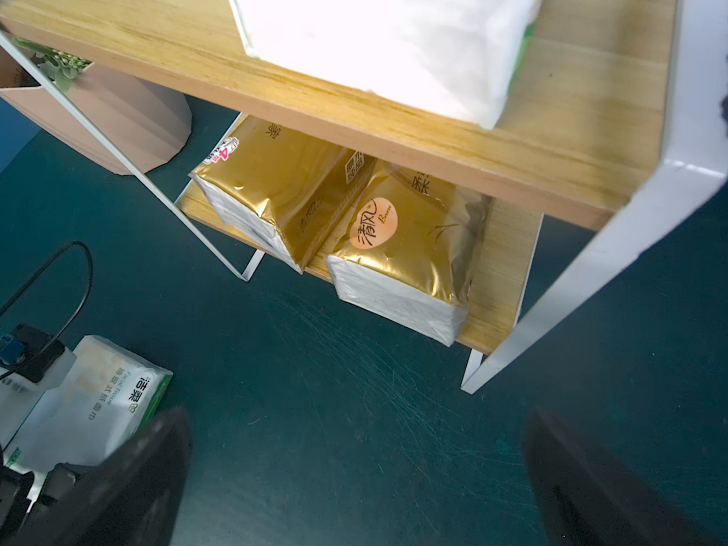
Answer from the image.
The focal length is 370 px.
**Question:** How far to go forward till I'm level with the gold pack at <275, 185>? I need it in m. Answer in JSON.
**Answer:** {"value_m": 0.159}

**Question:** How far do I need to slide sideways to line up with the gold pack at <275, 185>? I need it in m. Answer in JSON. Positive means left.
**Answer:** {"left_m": 0.051}

